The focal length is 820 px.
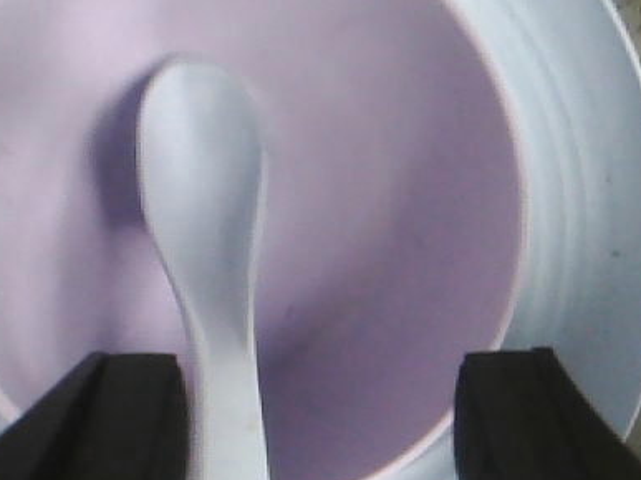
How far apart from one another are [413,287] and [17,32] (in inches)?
4.45

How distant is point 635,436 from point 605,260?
71mm

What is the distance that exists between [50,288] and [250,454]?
0.07 meters

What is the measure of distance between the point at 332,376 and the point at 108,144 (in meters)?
0.08

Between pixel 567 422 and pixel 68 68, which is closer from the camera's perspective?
pixel 567 422

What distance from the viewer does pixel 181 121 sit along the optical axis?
0.732 feet

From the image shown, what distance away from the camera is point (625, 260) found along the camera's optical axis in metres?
0.27

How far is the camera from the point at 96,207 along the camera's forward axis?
0.21 meters

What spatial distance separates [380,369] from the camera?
0.672 feet

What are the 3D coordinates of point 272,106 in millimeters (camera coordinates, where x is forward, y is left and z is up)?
(233, 14, 38)

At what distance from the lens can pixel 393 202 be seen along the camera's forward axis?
0.738 feet

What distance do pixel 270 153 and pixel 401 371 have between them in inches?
2.94

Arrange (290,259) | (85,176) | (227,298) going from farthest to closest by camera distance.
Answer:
(290,259), (85,176), (227,298)

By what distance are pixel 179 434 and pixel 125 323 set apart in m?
0.11

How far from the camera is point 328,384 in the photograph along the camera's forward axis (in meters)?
0.21

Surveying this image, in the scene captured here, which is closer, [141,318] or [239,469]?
[239,469]

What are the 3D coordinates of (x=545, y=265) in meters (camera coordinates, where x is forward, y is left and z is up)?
(0.272, -0.075, -0.008)

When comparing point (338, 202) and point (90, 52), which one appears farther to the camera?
point (338, 202)

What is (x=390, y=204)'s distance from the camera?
22.6 centimetres

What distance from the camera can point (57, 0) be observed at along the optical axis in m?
0.18

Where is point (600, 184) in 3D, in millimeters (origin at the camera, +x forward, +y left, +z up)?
(271, -93, 18)

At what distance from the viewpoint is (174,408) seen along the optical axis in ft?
0.33

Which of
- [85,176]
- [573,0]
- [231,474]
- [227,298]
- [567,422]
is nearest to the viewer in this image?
[567,422]
